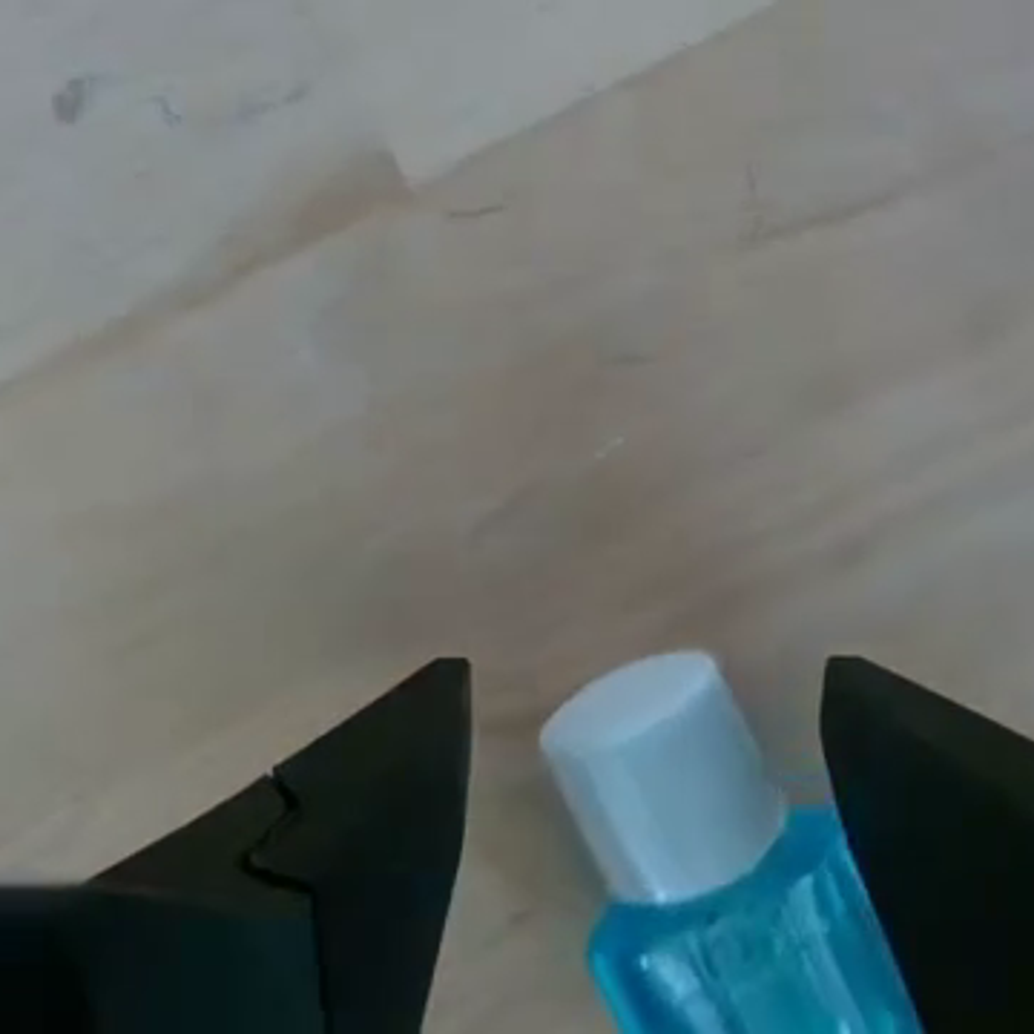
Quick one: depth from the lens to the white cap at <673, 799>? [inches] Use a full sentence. From where the picture was taken, the white cap at <673, 799> is about 4.2 inches away.
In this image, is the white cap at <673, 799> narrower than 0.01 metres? no
